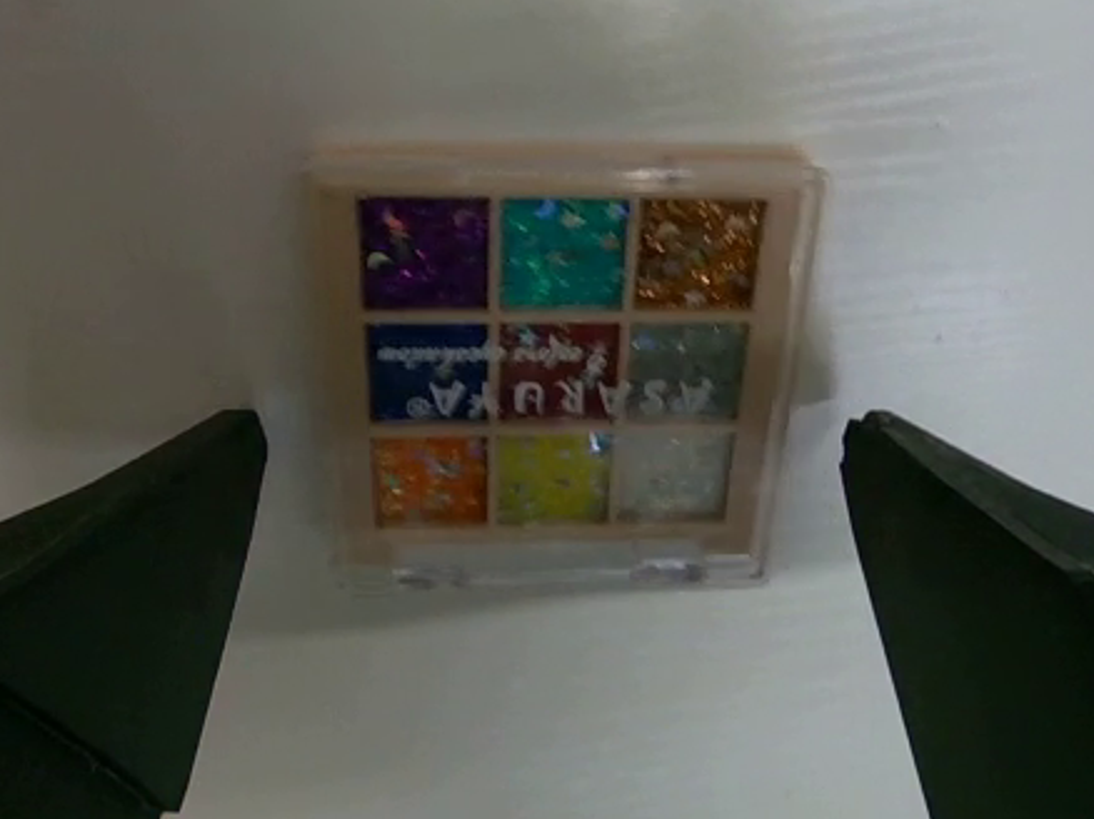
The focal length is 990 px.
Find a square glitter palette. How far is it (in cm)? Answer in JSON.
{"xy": [563, 325], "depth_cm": 14.5}
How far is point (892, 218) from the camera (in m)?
0.145
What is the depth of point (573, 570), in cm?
16.7
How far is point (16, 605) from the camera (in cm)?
8.1
